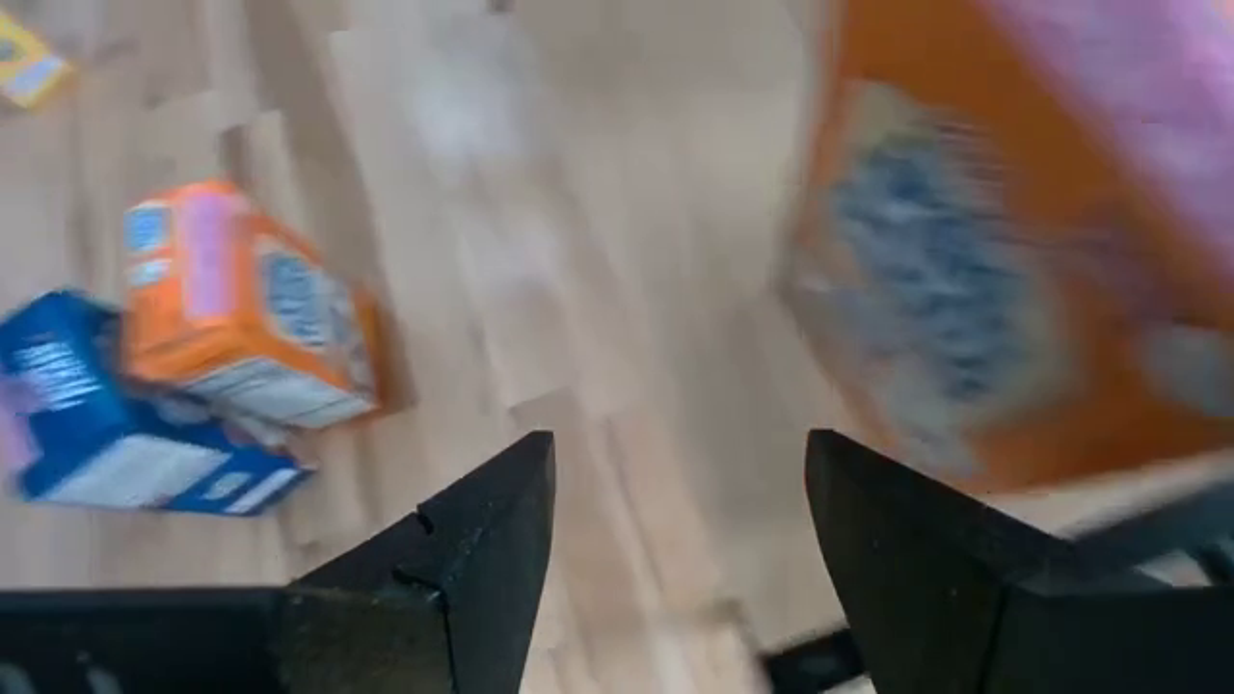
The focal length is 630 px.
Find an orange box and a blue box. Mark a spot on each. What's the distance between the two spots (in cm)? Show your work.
Orange box: at (251, 330), depth ~ 23.6 cm
Blue box: at (118, 444), depth ~ 21.9 cm
Offset across the image ~ 5.5 cm
Depth offset = 23.6 - 21.9 = 1.7 cm
Straight-line distance = sqrt(offset across the image**2 + depth offset**2) = sqrt(5.5**2 + 1.7**2) = 5.8 cm
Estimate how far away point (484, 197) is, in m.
0.374
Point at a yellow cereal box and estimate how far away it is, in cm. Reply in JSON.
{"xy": [35, 68], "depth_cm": 42.1}
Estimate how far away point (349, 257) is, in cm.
37.1
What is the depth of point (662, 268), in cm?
18.8
